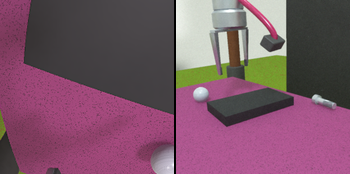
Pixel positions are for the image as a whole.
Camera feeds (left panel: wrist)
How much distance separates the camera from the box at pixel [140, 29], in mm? 125 mm
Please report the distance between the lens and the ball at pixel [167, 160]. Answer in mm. 193 mm
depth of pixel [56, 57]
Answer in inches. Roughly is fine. 6 in
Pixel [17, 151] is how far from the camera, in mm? 318 mm
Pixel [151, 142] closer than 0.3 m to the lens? Yep
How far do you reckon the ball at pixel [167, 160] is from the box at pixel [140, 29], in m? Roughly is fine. 0.15 m
